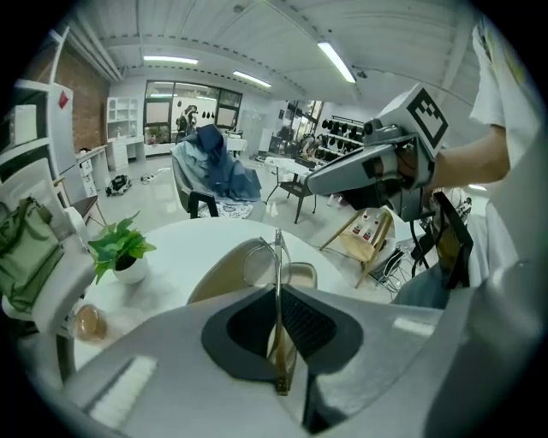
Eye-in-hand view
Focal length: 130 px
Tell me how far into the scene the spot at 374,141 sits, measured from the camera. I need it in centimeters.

The camera is 13.7 centimeters from the spot at 374,141.

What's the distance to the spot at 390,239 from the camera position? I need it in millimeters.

Close to 963 millimeters.

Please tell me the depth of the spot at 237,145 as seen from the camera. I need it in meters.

Depth: 2.211 meters.

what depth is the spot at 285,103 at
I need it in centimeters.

Roughly 334.8 centimeters from the viewpoint.

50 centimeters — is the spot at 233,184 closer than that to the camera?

No.

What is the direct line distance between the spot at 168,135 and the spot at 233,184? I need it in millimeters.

roughly 4487 millimeters

